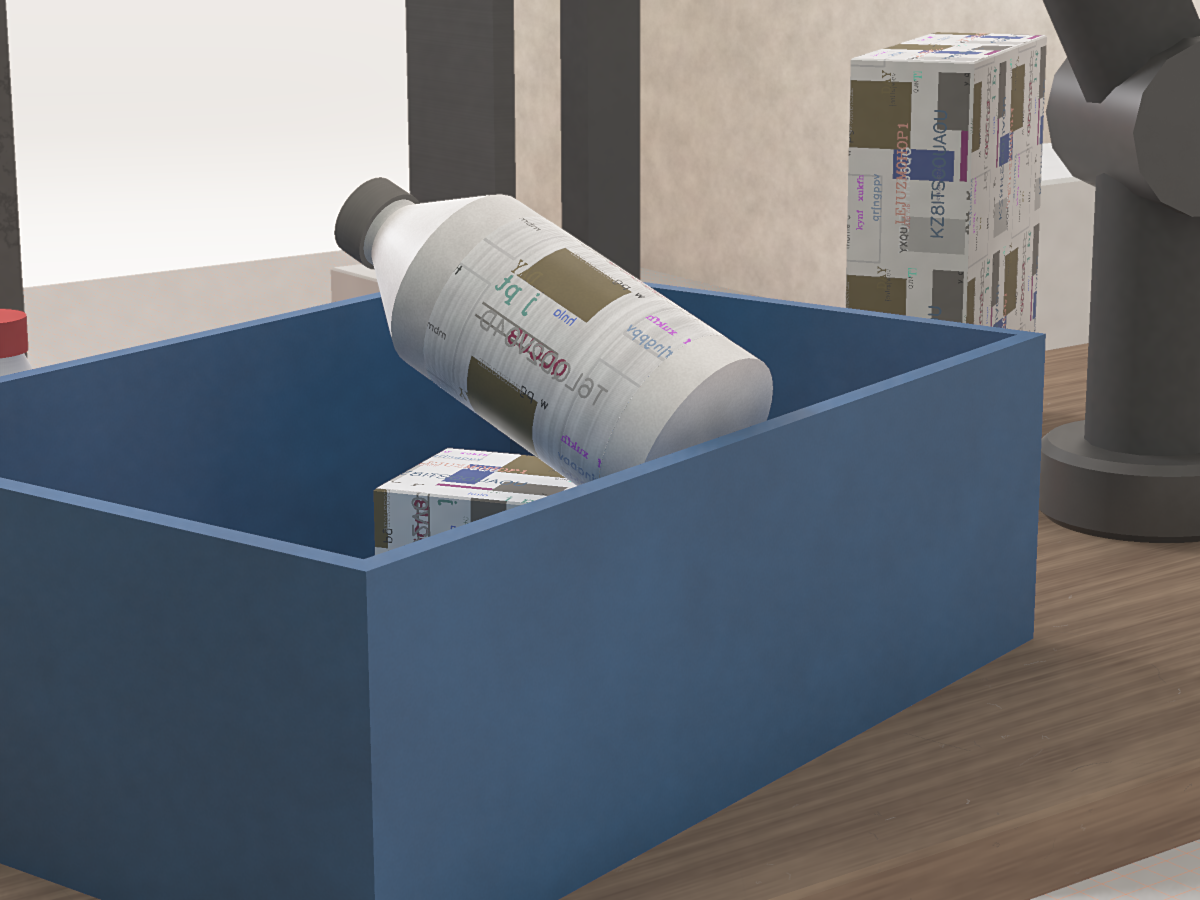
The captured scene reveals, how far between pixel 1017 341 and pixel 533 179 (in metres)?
5.377

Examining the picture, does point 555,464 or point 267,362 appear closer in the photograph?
point 555,464

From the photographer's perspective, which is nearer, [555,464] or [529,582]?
[529,582]

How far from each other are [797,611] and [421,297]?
0.162 m

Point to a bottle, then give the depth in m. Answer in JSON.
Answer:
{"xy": [547, 332], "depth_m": 0.811}

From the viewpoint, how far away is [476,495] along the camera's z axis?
86.9cm

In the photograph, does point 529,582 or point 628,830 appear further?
point 628,830

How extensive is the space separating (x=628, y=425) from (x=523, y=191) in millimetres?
5552

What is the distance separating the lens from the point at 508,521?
692 mm

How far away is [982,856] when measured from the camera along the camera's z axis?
78.8 centimetres

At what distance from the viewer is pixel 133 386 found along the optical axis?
916 millimetres

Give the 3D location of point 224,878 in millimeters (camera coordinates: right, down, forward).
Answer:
(-105, 120, 704)

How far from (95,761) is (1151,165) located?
1.780 feet

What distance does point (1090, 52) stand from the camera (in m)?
1.067

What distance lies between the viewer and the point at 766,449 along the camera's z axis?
795 millimetres

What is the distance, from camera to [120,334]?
518.0 cm

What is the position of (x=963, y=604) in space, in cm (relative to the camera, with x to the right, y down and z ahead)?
(13.3, 5.6, 91.9)

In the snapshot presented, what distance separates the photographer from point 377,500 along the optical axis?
0.879m
